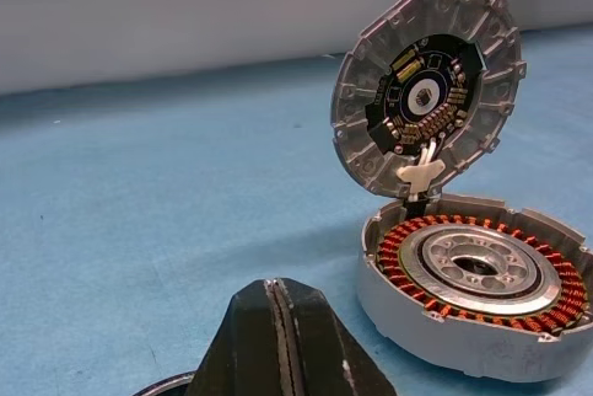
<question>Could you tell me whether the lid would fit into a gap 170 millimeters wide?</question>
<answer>Yes</answer>
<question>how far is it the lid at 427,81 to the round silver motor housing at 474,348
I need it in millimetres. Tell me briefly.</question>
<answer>Somewhere around 100 millimeters.</answer>
